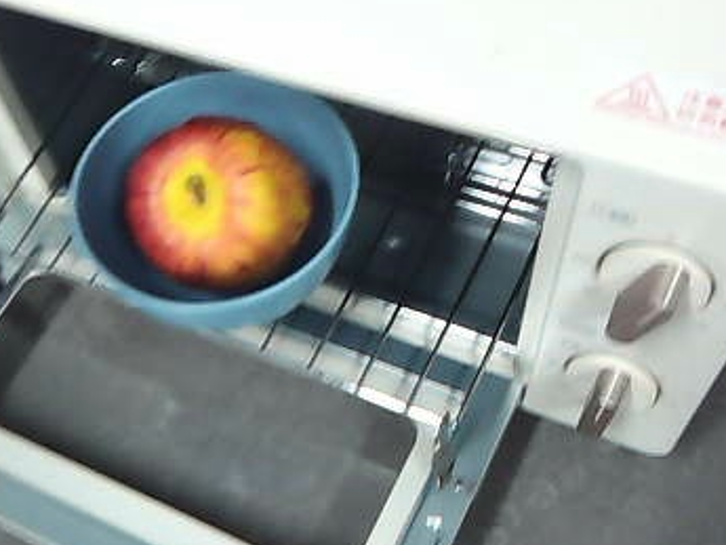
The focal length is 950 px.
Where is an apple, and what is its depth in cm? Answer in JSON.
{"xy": [215, 190], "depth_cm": 36.6}
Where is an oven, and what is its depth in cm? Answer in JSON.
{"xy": [594, 97], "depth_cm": 28.8}
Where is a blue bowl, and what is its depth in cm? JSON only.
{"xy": [304, 123], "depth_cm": 37.6}
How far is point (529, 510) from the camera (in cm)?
44.1
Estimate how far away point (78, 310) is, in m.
0.531
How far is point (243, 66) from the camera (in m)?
0.321
